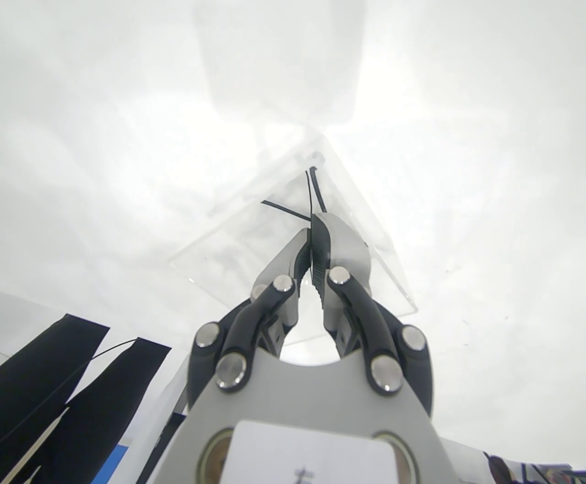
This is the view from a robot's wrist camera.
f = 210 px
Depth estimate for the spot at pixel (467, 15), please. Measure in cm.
Somewhere near 7.0 centimetres.
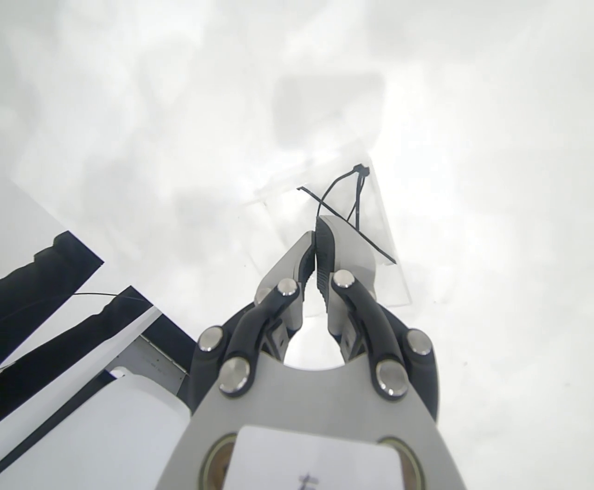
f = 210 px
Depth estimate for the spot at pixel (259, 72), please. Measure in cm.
Somewhere near 12.8 centimetres.
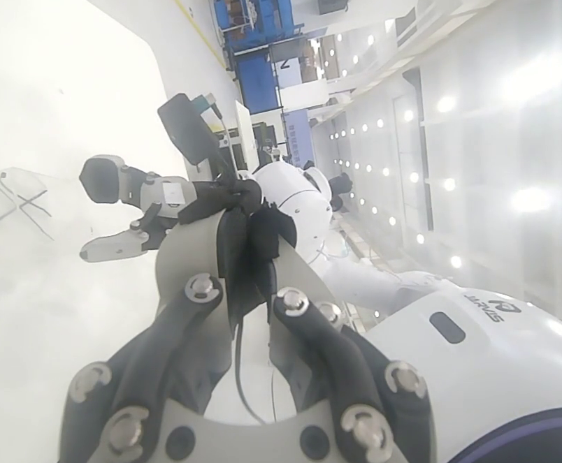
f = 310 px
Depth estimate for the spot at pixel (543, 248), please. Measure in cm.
Somewhere near 480.9 centimetres.
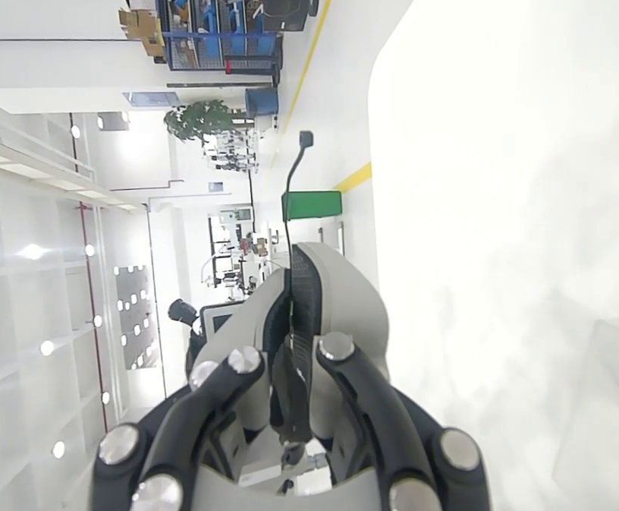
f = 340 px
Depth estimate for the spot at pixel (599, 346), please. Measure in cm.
Somewhere near 18.8 centimetres.
